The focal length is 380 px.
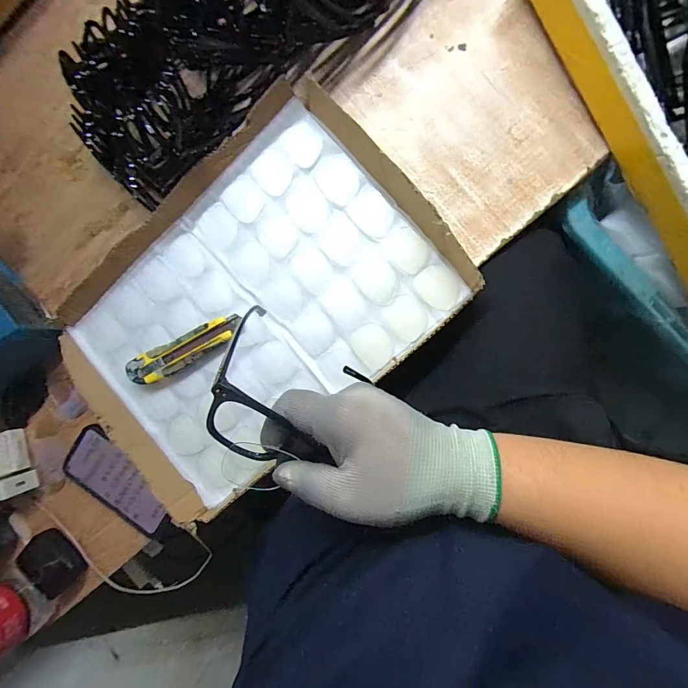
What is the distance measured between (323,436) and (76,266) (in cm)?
47.3

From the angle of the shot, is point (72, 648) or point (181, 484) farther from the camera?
point (72, 648)

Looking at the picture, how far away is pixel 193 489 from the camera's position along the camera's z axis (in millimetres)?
467

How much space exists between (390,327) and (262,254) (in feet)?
0.59

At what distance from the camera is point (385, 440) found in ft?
0.73

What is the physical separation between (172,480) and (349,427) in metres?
0.34

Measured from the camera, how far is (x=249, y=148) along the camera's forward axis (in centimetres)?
45.6

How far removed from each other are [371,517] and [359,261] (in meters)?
0.30

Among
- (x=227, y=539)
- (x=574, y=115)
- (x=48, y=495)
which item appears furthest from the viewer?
(x=227, y=539)

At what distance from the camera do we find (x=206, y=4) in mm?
393

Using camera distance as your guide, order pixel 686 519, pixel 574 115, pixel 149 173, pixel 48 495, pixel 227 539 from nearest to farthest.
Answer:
pixel 686 519
pixel 574 115
pixel 149 173
pixel 48 495
pixel 227 539

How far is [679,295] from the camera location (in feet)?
1.44

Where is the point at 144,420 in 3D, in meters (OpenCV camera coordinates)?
(-0.247, 0.094, 0.468)

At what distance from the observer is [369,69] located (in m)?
0.46

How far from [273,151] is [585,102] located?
1.146 feet

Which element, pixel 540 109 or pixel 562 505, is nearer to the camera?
pixel 562 505

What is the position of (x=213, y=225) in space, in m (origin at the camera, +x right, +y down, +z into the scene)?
(-0.163, -0.148, 0.475)

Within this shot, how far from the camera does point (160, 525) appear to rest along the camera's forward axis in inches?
19.56

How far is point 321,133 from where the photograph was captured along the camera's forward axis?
44.5 cm

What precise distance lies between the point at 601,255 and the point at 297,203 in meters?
0.37

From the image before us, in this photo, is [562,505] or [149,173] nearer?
[562,505]

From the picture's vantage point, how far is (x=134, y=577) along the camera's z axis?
1.845 ft

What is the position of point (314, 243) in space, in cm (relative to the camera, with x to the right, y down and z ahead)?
(-3.5, -12.0, 45.5)
